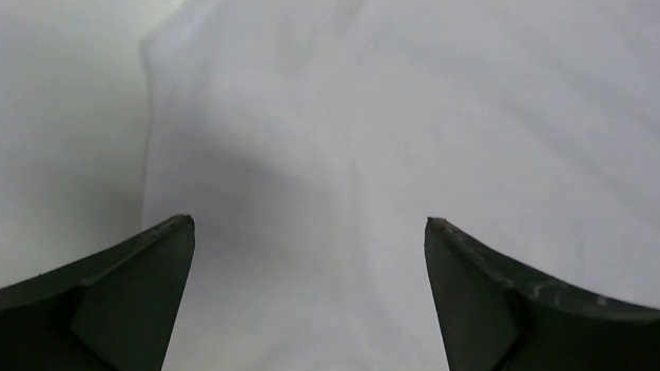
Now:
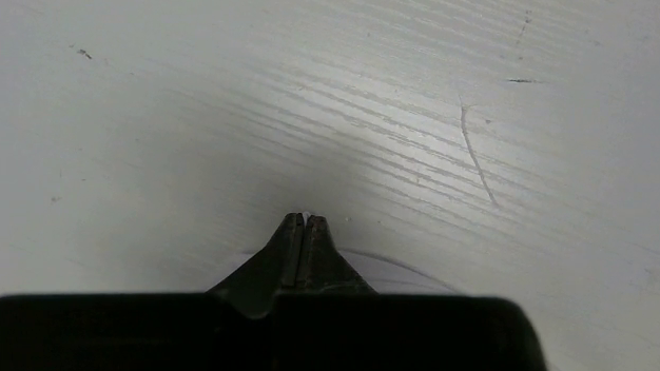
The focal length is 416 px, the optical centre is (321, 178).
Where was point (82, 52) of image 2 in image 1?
out of view
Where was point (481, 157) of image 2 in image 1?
out of view
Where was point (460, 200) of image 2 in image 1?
out of view
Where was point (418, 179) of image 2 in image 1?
out of view
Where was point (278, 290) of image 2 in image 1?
on the gripper
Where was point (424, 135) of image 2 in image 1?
out of view
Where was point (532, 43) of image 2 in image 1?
out of view
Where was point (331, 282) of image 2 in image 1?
on the gripper
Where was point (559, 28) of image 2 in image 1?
out of view
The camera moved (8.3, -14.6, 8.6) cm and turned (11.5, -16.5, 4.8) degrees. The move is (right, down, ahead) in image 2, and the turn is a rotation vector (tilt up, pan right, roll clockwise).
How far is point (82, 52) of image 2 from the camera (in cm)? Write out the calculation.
In image 1: out of view, so can't triangulate
Depth ~ 15.7 cm
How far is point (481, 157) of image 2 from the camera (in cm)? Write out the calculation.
In image 1: out of view, so can't triangulate
Depth ~ 15.2 cm
